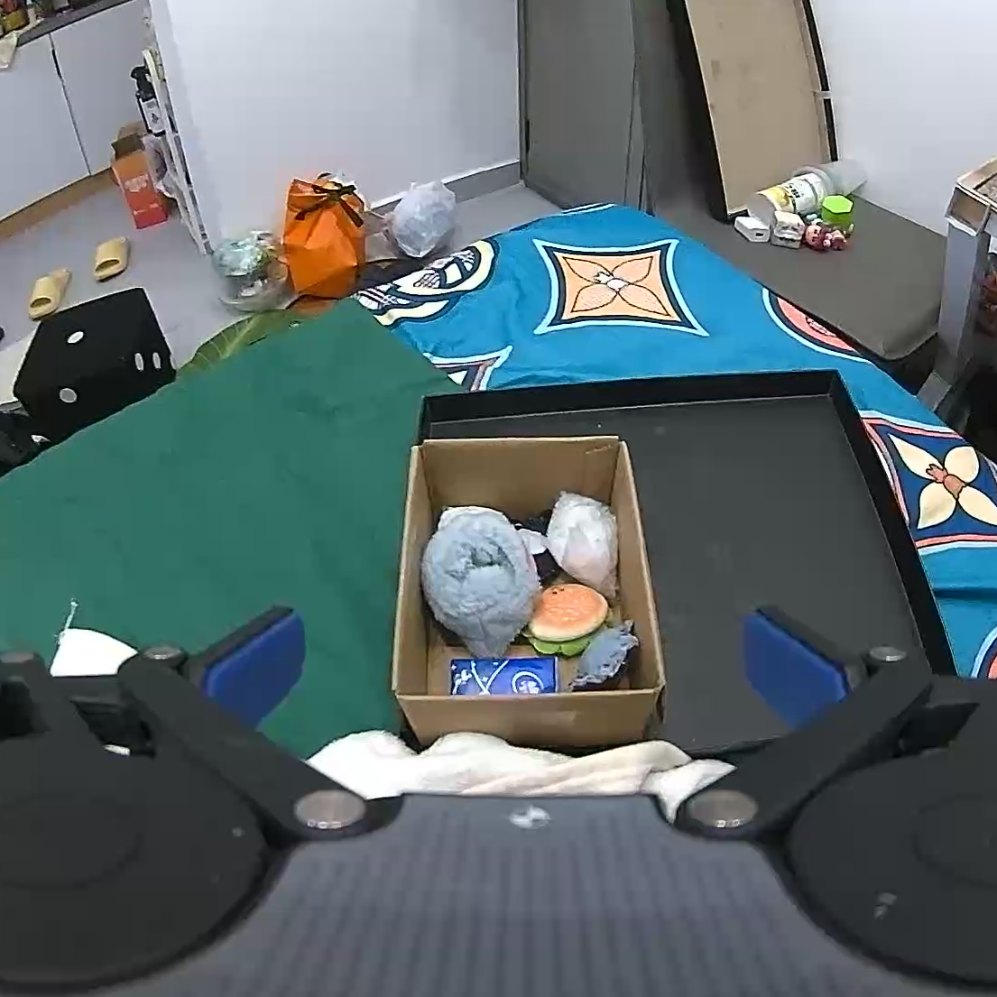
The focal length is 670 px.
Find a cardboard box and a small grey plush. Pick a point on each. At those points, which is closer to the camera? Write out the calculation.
Cardboard box: at (132, 170), depth ≈ 172.2 cm
Small grey plush: at (478, 574), depth ≈ 43.2 cm
Comparison: 43.2 < 172.2
Closer: small grey plush
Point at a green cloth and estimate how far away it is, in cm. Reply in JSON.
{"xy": [253, 488], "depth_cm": 58.9}
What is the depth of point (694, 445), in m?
0.600
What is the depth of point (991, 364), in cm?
94.4
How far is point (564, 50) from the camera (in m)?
1.504
